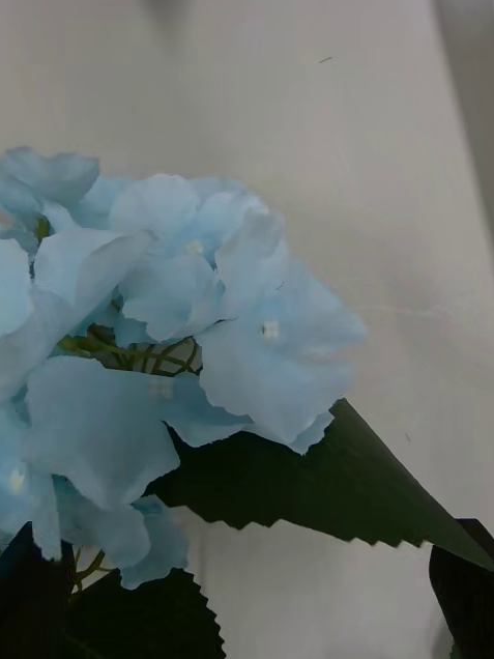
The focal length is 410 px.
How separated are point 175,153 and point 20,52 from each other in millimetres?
85

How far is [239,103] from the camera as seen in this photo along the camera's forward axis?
17.2 centimetres

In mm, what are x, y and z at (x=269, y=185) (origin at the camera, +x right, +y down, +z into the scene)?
(10, -62, 175)

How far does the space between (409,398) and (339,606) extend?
10.8 centimetres

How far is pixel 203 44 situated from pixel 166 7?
0.073 feet

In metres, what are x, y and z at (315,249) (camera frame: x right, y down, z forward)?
(0.029, -0.035, 0.176)

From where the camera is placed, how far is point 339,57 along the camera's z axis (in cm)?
16.6

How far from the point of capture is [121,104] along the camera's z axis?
17.8 centimetres

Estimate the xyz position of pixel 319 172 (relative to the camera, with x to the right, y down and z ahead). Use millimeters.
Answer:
(31, -66, 172)

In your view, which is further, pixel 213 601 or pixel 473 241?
pixel 213 601

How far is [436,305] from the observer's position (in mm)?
173

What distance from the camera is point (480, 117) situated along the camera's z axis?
0.535ft

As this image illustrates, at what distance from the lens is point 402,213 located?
171mm

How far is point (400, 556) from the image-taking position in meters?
0.188

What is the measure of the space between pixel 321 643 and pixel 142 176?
0.781 ft

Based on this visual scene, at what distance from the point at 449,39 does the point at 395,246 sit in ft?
0.270

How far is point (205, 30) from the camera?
0.170m

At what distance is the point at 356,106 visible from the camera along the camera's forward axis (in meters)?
0.167

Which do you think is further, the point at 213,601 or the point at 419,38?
the point at 213,601

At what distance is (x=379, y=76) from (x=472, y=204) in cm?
6.5

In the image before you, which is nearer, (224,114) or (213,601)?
(224,114)
